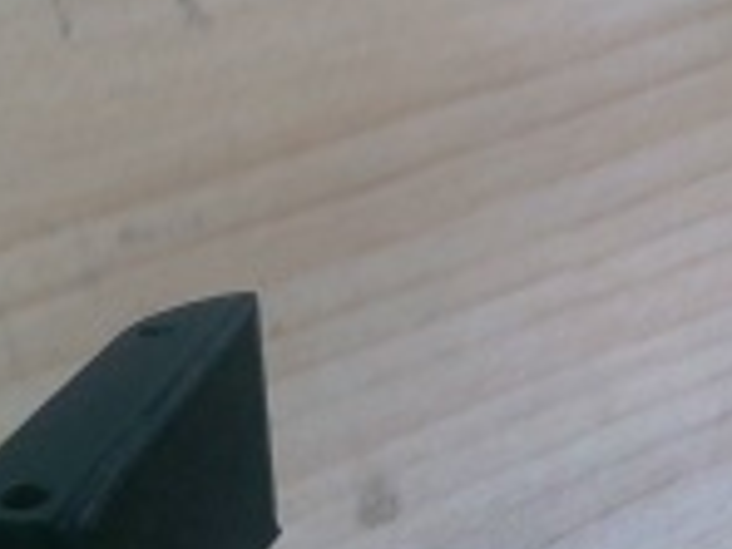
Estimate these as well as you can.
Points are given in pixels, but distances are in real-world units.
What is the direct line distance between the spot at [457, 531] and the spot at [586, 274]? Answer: 4.6 centimetres
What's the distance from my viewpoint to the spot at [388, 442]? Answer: 15.4 centimetres
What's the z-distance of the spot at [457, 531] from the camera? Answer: 14.7 centimetres
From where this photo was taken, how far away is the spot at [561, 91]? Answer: 18.5 centimetres
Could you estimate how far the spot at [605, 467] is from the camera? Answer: 15.0 centimetres
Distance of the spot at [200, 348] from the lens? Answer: 8.7 centimetres
